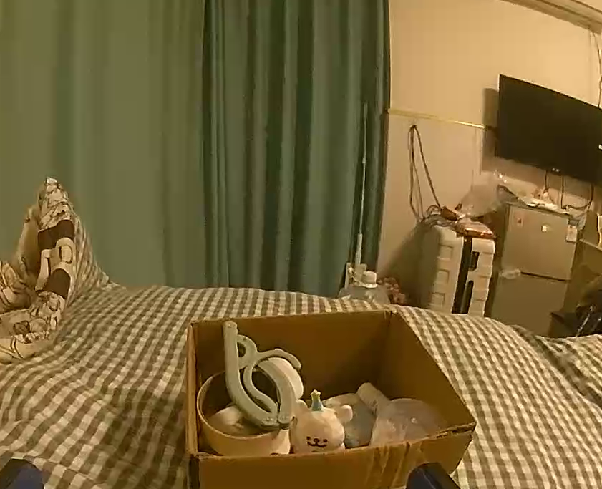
Where along the depth axis is the pillow near [55, 250], counting from the camera?
a. 0.37 meters
b. 0.55 meters
Answer: b
Range to the round tan container near [243, 444]?
a. 0.11 meters
b. 0.19 meters
c. 0.32 meters
Answer: c
dist the pillow near [55, 250] to the open cardboard box near [313, 480]?
a. 0.47 meters
b. 0.73 meters
Answer: a
Calculate the distance from the round tan container near [243, 444] to the small white plush toy near [318, 431].
a. 0.07 meters
b. 0.04 meters
Answer: a
Find the depth of the small white plush toy near [318, 431].
a. 0.36 meters
b. 0.15 meters
c. 0.24 meters
d. 0.55 meters
Answer: a
the spot at [374, 281] further from lens than the open cardboard box near [313, 480]
a. Yes
b. No
Answer: a
How far off is the spot at [325, 153] from whoever took this picture?
a. 4.85 meters
b. 1.10 meters
c. 2.31 meters
Answer: c
Tell me if the spot at [298, 108] is nearer to the camera than 1 meter.
a. Yes
b. No
Answer: b
